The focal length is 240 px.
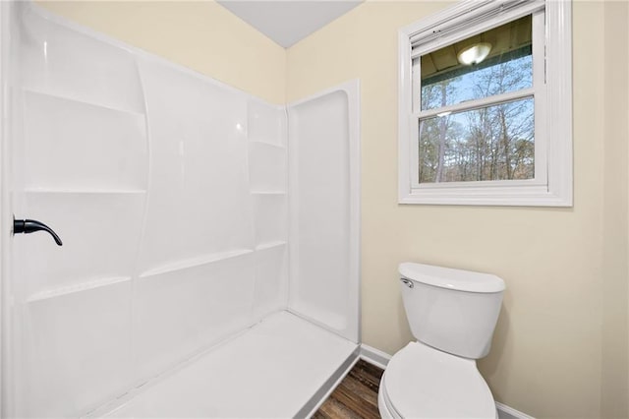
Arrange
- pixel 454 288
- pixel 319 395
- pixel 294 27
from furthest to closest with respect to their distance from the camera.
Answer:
1. pixel 294 27
2. pixel 319 395
3. pixel 454 288

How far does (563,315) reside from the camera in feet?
3.30

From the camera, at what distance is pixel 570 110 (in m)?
0.97

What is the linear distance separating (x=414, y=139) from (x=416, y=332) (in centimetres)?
105

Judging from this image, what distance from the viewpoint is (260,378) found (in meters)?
1.32

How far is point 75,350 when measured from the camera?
1050mm

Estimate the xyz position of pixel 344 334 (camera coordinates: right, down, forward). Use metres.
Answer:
(0.21, 0.88, 1.67)

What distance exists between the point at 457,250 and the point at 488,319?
1.11 ft

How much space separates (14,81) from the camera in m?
0.70

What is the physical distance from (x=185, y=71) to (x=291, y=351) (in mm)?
1832

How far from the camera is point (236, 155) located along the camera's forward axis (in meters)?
1.64

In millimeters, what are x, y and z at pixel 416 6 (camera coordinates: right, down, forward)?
(575, -1148, 1345)

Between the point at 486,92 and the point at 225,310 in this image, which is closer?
the point at 486,92

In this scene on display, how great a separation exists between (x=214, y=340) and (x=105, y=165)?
1195 millimetres

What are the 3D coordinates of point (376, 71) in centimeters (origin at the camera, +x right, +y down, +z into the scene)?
(40, -87, 151)

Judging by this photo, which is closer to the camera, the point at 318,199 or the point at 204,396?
the point at 204,396

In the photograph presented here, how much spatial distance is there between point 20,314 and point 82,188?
1.69 feet

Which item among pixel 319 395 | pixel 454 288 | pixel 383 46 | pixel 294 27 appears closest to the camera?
pixel 454 288

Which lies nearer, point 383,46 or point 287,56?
point 383,46

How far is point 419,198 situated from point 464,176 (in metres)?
0.25

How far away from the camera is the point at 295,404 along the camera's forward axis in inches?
45.7

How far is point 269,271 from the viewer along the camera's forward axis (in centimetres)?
191

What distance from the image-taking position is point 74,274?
1.05 meters
